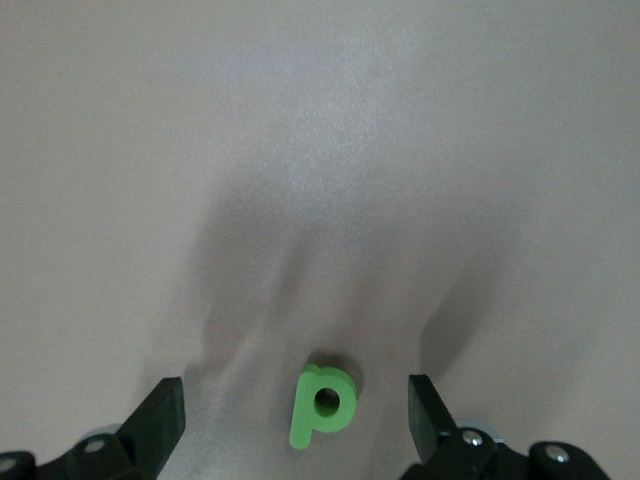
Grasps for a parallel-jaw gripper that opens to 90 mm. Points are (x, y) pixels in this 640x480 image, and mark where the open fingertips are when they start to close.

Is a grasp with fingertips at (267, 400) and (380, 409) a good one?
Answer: Yes

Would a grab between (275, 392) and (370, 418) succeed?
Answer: Yes

